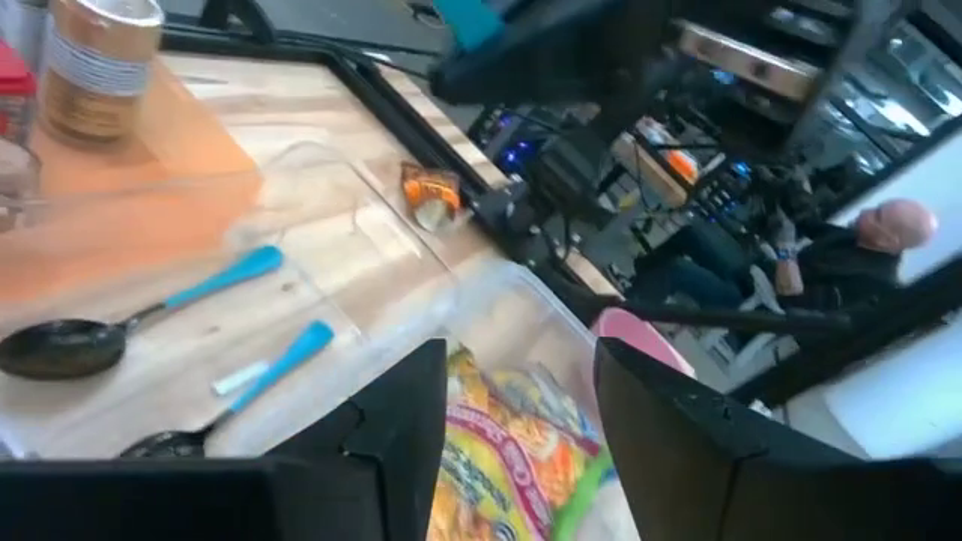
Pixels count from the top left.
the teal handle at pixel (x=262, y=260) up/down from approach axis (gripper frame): 71mm down
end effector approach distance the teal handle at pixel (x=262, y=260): 285mm
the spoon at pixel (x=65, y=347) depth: 253mm
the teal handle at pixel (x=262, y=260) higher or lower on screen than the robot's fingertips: higher
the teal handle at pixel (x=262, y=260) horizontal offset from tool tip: 195mm left
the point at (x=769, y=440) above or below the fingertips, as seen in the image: below
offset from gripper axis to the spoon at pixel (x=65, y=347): 231mm left, 67mm down
